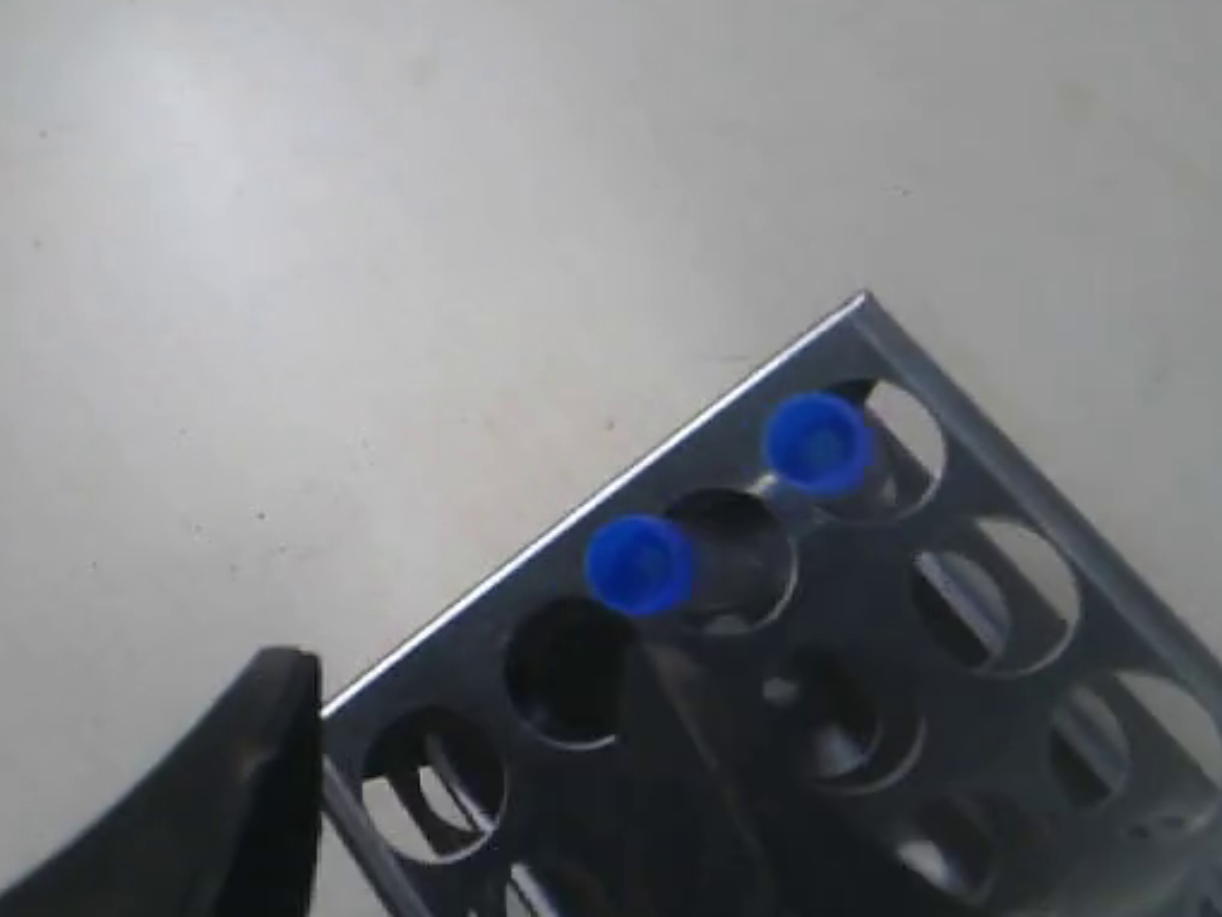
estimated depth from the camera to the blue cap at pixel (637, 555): 13.9 centimeters
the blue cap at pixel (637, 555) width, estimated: 1.2 centimeters
